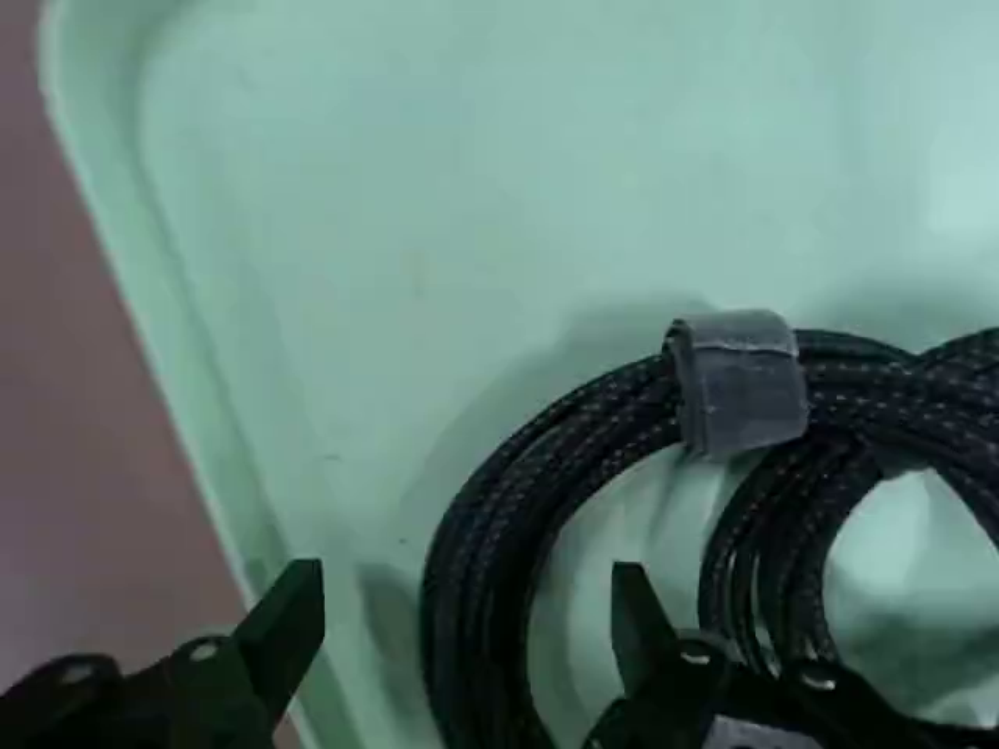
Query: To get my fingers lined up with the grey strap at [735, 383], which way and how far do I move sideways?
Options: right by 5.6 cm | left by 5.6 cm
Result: right by 5.6 cm
